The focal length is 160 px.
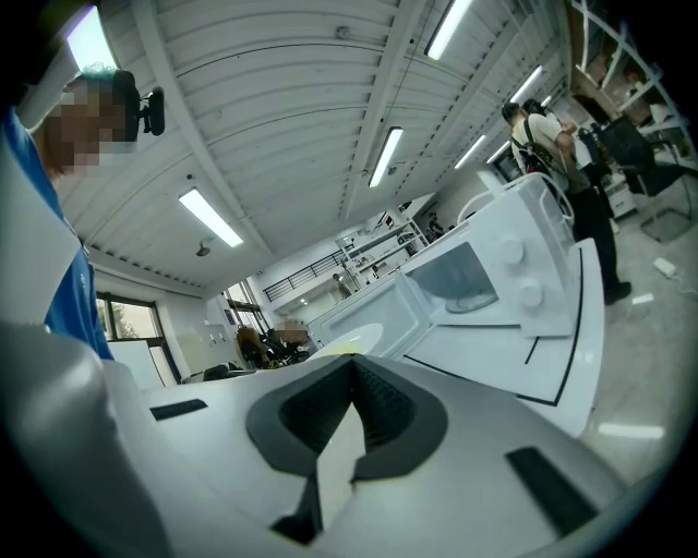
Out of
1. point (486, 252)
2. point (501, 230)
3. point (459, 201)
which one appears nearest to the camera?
point (501, 230)

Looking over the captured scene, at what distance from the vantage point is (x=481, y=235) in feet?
0.719

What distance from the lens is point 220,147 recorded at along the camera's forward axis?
1089mm

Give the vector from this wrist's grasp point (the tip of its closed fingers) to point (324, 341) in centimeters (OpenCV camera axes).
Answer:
(-6.1, 12.0, 30.2)

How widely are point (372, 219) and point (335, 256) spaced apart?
1.354 m

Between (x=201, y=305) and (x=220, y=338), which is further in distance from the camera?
(x=201, y=305)

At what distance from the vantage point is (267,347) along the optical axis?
374.3cm

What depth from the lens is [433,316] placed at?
1.643 ft

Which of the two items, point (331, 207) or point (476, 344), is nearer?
point (476, 344)

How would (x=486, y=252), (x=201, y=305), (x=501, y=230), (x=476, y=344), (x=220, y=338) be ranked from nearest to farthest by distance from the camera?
1. (x=501, y=230)
2. (x=486, y=252)
3. (x=476, y=344)
4. (x=220, y=338)
5. (x=201, y=305)

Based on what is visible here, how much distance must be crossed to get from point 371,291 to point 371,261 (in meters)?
2.986

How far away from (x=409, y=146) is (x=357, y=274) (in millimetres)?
2670

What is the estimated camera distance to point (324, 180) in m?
2.423

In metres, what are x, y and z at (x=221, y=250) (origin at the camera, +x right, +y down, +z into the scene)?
(-2.244, -0.444, 2.433)

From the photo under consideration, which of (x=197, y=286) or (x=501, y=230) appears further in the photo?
(x=197, y=286)

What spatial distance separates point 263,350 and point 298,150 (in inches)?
157.02

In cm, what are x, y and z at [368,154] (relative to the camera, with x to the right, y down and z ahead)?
(25.2, -174.9, 205.1)

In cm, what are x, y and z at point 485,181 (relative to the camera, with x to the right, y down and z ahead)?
(355.9, -247.9, 325.3)

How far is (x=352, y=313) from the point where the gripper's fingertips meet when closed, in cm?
36.1

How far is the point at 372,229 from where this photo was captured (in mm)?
4061

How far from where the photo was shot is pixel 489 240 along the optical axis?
8.30 inches

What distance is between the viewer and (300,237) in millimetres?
3573

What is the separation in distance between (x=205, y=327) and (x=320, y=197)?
296.2 cm

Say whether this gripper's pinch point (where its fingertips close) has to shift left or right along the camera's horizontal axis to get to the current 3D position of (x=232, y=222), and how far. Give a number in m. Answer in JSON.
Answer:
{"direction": "left", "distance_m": 1.619}

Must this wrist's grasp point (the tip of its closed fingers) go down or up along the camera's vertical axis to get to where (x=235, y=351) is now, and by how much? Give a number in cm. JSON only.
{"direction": "down", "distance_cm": 138.2}

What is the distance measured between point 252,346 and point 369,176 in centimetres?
434.3

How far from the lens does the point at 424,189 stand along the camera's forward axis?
13.290ft
